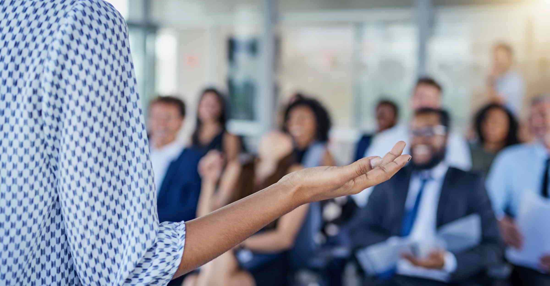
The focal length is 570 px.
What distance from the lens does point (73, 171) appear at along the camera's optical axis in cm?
83

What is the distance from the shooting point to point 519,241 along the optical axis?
3.55 meters

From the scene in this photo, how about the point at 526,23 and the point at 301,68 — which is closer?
the point at 526,23

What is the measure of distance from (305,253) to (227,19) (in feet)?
15.6

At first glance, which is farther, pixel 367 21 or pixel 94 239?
pixel 367 21

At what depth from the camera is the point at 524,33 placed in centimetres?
605

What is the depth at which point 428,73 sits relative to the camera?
647 cm

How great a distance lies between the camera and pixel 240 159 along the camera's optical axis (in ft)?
13.4

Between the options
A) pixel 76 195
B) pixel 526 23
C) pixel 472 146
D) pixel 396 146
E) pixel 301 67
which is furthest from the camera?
pixel 301 67

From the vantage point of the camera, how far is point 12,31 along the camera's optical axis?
891mm

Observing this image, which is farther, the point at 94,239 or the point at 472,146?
the point at 472,146

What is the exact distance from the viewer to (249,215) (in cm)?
94

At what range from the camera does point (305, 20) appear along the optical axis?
7.34m

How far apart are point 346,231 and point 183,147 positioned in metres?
1.34

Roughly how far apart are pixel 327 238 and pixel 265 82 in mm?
3698

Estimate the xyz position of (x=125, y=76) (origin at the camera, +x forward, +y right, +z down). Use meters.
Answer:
(0.90, -0.24, -0.10)

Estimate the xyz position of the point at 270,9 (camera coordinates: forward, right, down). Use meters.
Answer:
(7.51, -0.06, -1.76)

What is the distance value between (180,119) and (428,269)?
7.42 feet

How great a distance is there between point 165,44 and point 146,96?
83 cm

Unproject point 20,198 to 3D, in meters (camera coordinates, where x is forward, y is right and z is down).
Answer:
(0.85, -0.38, 0.08)

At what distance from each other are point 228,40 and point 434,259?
5.26 meters

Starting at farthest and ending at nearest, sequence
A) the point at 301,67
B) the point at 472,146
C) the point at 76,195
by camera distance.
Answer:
the point at 301,67
the point at 472,146
the point at 76,195

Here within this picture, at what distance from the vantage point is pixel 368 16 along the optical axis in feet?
22.6
